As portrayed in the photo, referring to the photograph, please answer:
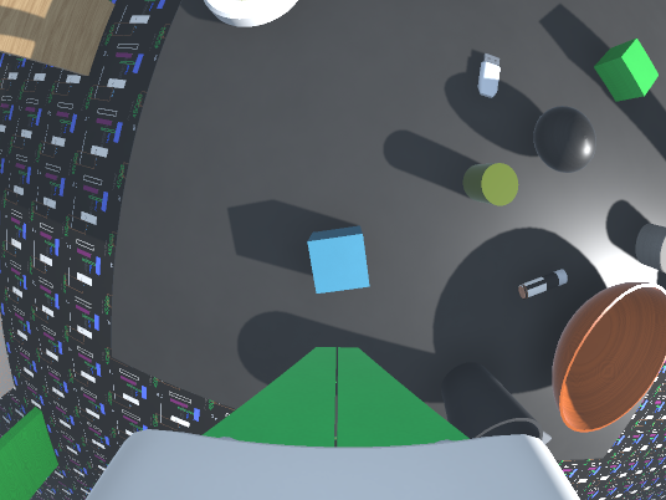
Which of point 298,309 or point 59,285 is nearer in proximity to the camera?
point 298,309

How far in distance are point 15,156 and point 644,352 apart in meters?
1.992

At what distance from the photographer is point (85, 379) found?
1.190 metres

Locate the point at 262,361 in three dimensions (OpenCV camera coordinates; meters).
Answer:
(-0.067, 0.106, 0.303)

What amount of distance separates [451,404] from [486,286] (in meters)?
0.110

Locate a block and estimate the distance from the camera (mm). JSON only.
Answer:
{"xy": [626, 71], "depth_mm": 191}

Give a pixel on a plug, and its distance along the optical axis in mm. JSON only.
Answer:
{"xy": [488, 76], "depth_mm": 232}

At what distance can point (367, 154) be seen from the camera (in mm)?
260

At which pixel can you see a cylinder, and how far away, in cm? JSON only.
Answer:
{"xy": [491, 183], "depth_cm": 22.2}

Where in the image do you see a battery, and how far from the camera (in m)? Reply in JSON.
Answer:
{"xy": [543, 284], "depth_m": 0.264}

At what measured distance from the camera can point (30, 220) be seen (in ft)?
3.386

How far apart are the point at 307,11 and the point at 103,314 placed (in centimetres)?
132.9

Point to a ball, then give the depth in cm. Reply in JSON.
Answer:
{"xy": [564, 139], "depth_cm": 20.1}

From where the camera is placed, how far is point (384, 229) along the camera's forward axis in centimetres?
27.2

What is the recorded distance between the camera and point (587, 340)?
285 millimetres

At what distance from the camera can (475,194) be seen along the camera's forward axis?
0.794 ft

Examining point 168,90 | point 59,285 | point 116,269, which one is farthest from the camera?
point 59,285

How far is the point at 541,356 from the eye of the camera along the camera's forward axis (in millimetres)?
294

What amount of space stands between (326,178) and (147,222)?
17.1 cm

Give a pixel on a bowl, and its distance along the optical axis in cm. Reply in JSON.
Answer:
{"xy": [611, 353], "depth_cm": 28.3}

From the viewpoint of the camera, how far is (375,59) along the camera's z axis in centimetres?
24.2

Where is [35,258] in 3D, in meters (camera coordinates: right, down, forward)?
(-1.321, 0.031, 1.068)
